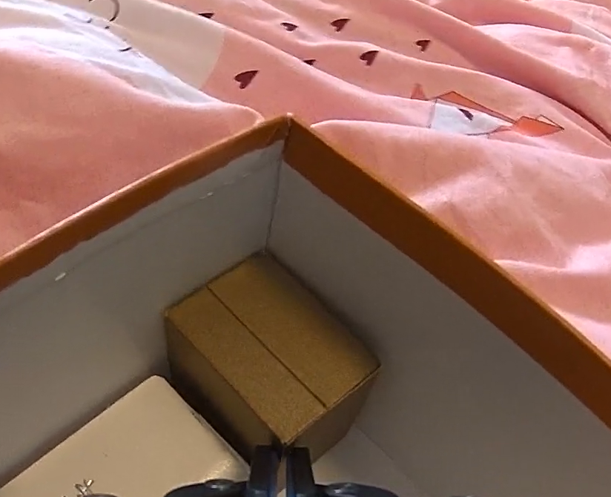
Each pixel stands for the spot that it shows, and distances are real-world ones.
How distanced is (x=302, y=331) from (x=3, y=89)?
16.5cm

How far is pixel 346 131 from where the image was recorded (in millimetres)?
287

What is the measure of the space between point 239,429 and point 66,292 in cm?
7.1

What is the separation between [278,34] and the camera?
0.370 m

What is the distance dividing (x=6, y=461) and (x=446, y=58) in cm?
39.8

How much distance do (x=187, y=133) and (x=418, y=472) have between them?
181mm

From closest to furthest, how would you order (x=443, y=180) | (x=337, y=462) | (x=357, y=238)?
(x=357, y=238), (x=337, y=462), (x=443, y=180)

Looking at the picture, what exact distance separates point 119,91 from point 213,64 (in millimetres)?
104

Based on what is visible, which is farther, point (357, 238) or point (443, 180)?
point (443, 180)

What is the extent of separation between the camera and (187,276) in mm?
170

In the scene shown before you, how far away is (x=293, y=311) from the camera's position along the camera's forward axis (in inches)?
7.09

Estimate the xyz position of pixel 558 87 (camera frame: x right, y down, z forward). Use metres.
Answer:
(0.201, -0.134, 0.400)

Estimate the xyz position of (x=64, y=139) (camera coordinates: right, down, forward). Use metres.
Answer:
(-0.102, -0.050, 0.221)

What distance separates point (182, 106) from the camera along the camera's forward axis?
25.6cm

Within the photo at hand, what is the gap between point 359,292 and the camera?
16.5 cm

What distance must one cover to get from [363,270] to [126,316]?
0.071 m

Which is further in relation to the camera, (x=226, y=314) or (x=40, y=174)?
(x=40, y=174)

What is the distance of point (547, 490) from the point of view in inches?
5.57

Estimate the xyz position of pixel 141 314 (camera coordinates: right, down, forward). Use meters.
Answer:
(-0.050, 0.019, 0.164)

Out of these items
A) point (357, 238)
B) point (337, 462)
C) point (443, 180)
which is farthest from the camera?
point (443, 180)

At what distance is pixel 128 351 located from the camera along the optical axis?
0.171 m

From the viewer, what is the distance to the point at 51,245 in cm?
11.8

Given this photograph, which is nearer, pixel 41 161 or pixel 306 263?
pixel 306 263
